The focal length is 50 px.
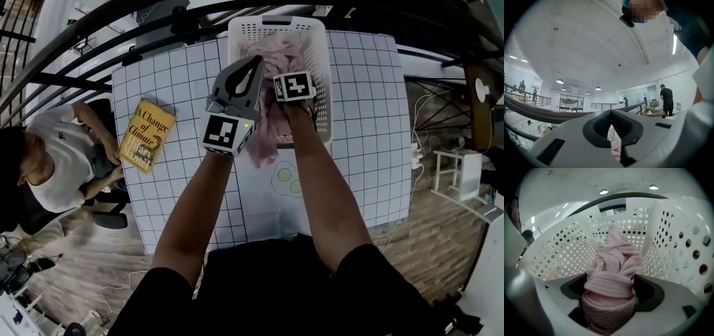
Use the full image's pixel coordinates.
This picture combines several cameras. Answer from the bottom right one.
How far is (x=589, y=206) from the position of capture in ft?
0.754

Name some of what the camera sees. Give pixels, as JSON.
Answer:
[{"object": "pink ribbed garment", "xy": [614, 262]}]
